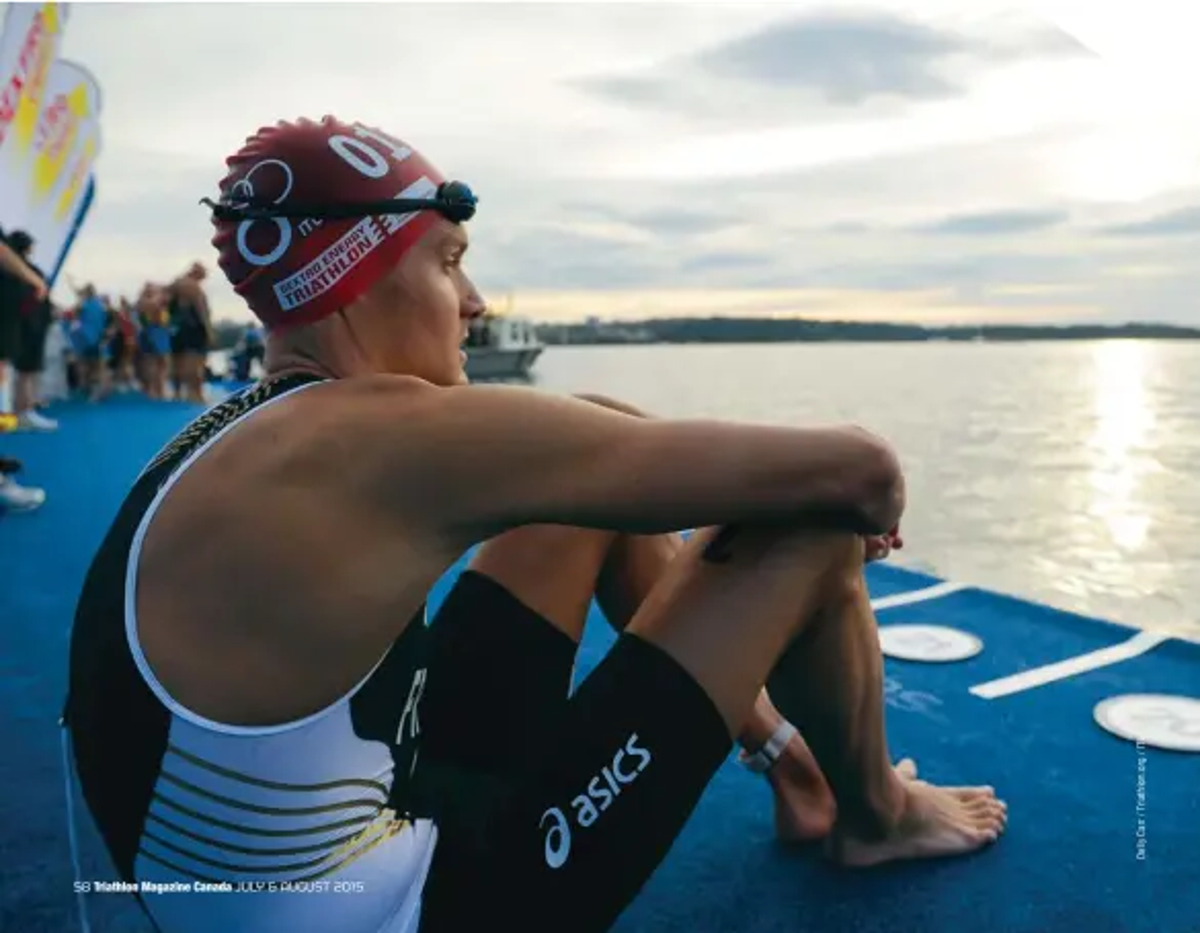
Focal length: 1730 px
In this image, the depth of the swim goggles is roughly 1.5 metres.
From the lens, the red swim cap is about 1.4 metres away.
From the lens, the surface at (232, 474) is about 1.3 metres away.
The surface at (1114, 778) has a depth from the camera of 2.1 metres.
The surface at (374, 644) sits 1.4 metres from the camera.
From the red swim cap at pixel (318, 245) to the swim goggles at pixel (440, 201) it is 0.1 metres.
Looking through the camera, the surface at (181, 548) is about 1.3 metres away.
